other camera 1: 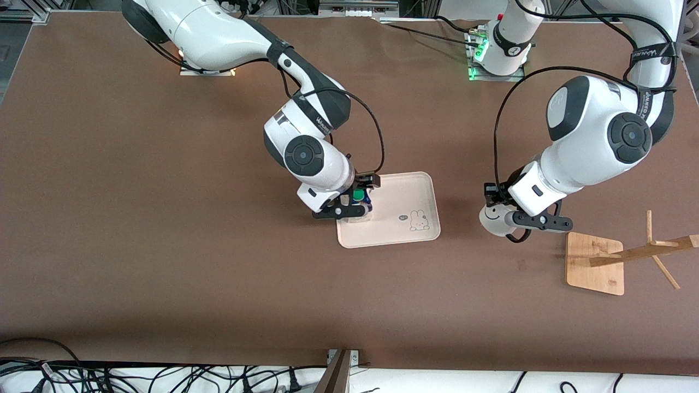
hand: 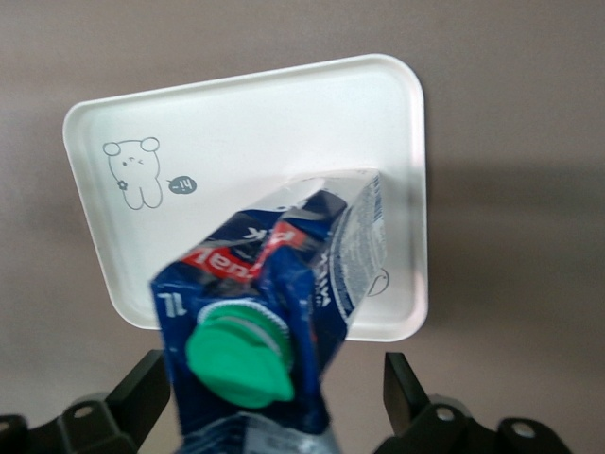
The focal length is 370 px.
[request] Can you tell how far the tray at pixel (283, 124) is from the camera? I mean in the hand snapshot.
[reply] 27.9 centimetres
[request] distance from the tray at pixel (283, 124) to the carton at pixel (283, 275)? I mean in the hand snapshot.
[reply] 19.4 centimetres
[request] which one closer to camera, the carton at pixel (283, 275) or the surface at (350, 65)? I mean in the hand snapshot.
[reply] the carton at pixel (283, 275)
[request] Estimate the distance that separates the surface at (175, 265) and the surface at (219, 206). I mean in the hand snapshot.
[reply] 20.3 centimetres
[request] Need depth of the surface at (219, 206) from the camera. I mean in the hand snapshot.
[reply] 31.6 centimetres
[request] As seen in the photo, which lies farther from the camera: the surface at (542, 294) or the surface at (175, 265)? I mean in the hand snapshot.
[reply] the surface at (542, 294)
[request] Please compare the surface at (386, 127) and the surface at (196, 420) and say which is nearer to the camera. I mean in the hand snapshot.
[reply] the surface at (196, 420)
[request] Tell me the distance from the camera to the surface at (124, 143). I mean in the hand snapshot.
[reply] 32.2 centimetres
